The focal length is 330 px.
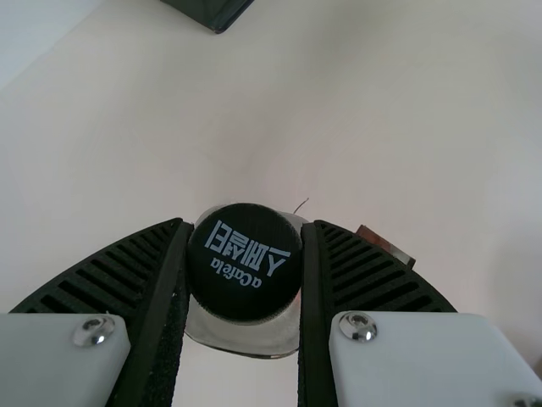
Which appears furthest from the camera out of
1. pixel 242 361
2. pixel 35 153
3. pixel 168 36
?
pixel 168 36

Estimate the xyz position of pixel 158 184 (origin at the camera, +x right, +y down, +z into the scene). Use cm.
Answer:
(-10.6, -1.3, 31.2)

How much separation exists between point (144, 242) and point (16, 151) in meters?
0.298

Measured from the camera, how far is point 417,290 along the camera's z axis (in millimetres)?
85

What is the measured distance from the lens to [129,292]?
84mm

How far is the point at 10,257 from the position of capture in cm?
28.5

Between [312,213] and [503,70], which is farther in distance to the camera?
[503,70]

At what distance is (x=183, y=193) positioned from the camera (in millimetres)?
310

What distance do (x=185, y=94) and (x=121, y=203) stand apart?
12.9 centimetres

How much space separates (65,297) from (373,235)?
0.269m

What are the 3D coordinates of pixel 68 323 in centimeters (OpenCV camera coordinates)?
(-4.1, 2.5, 6.7)

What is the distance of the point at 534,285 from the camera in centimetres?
29.8

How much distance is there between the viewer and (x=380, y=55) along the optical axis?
14.56 inches

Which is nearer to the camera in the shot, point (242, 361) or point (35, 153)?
point (242, 361)

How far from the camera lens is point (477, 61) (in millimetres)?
374

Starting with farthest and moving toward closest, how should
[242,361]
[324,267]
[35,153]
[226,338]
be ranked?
[35,153], [242,361], [226,338], [324,267]

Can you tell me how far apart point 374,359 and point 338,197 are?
10.28 inches

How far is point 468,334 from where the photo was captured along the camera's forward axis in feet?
0.214

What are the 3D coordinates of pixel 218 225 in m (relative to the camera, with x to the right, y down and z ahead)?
(-0.017, 0.009, 0.109)

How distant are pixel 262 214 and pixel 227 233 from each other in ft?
0.045

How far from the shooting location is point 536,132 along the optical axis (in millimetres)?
348

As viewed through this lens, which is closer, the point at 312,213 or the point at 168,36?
the point at 312,213

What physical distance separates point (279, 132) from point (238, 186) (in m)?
0.070
